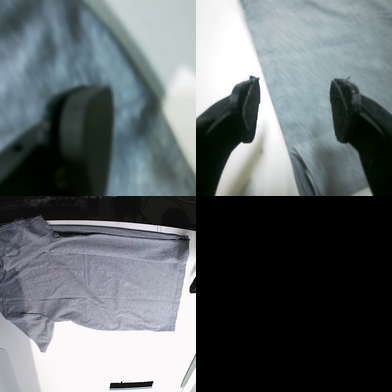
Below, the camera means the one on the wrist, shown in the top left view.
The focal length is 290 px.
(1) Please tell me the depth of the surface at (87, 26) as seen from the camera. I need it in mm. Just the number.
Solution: 155
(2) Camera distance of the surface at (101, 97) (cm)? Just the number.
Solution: 9.9
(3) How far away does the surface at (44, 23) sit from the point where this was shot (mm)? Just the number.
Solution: 161
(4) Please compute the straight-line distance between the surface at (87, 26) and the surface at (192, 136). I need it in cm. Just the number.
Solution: 7.6
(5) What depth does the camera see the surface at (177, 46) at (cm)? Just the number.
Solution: 14.1
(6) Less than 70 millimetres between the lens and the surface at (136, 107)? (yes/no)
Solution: No.
